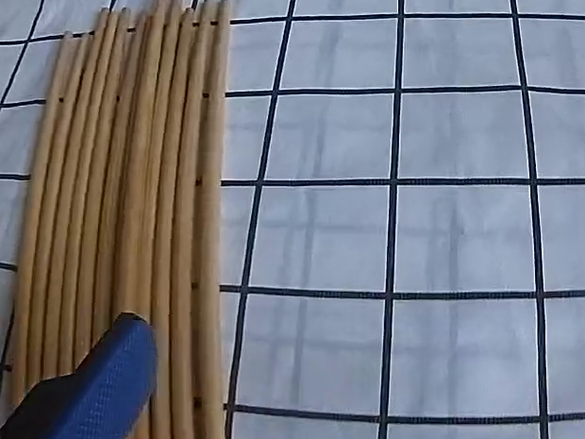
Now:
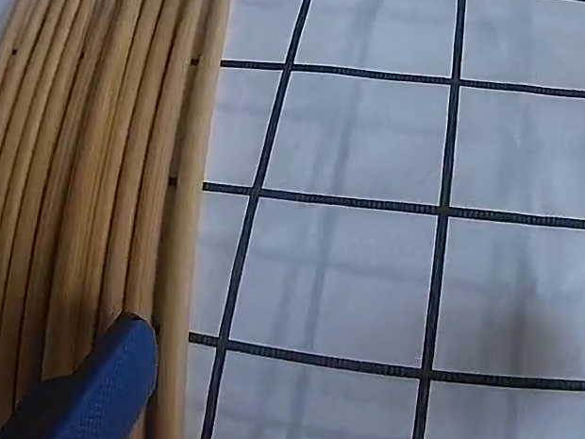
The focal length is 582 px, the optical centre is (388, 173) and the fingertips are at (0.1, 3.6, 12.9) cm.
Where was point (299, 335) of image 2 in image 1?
[298, 277]
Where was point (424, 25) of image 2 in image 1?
[373, 51]
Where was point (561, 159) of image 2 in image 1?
[480, 137]
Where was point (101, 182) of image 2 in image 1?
[145, 190]
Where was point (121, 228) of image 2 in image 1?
[163, 222]
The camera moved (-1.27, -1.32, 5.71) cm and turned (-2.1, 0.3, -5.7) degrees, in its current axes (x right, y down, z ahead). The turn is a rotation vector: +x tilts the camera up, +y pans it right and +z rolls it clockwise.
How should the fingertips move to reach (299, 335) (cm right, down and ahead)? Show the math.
Match in image 1: (298, 277)
Lens distortion: small
Without the rotation = (298, 277) rotated by (2.1, -0.3, 5.7) degrees = (287, 246)
Disparity in y = 246 − 335 = -89 px
Pixels from centre = 246 − 173 = 73 px
Depth = (focal length × move down − pixels from centre × move ahead) ÷ disparity = (582 × (-1.32) − 73 × 5.71) ÷ (-89) = (-768.24 − 416.83) ÷ (-89) = -1185.07 ÷ (-89) = 13.3 cm
Right of the camera = (x − centre x) × depth ÷ focal length = (299 − 388) × 13.3 ÷ 582 = -2.0 cm
Down from the camera = (y − centre y) × depth ÷ focal length = (335 − 173) × 13.3 ÷ 582 = 3.7 cm
From the fingertips = (right, down, depth) − fingertips = (-2.0, 3.7, 13.3) − (0.1, 3.6, 12.9) = (-2.1, 0.1, 0.4) cm
Is that point where the fingertips would close? maybe
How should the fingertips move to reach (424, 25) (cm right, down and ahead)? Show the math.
Match in image 1: (373, 51)
Lens distortion: small
Without the rotation = (373, 51) rotated by (2.1, -0.3, 5.7) degrees = (383, 28)
Disparity in x = 383 − 424 = -41 px
Pixels from centre = 383 − 388 = -5 px
Depth = (focal length × move right − pixels from centre × move ahead) ÷ disparity = (582 × (-1.27) − (-5) × 5.71) ÷ (-41) = (-739.14 − (-28.55)) ÷ (-41) = -710.59 ÷ (-41) = 17.3 cm
Right of the camera = (x − centre x) × depth ÷ focal length = (424 − 388) × 17.3 ÷ 582 = 1.1 cm
Down from the camera = (y − centre y) × depth ÷ focal length = (25 − 173) × 17.3 ÷ 582 = -4.4 cm
From the fingertips = (right, down, depth) − fingertips = (1.1, -4.4, 17.3) − (0.1, 3.6, 12.9) = (1.0, -8.0, 4.4) cm
Is that point where the fingertips would close? no
